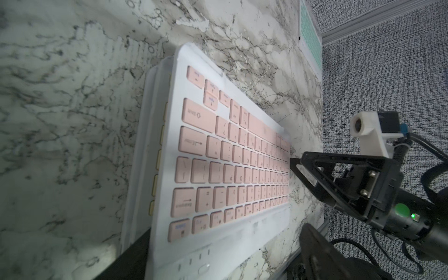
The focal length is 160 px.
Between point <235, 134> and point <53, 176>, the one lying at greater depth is point <235, 134>.
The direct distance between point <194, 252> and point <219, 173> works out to 4.6 cm.
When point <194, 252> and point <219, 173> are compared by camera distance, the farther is point <219, 173>.
